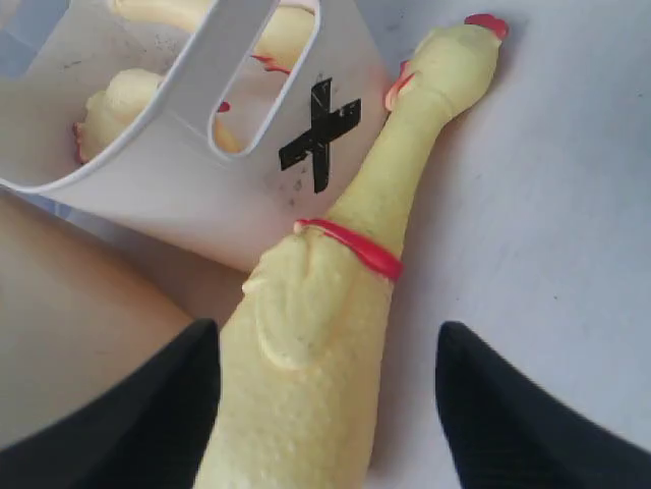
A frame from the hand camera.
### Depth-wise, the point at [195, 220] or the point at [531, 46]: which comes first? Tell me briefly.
It looks like the point at [195, 220] is nearer.

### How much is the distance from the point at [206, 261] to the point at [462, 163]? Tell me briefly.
About 0.172 m apart.

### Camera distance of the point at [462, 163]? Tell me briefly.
The camera is 0.268 m from the point at [462, 163].

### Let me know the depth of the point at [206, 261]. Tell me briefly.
Somewhere near 0.329 m.

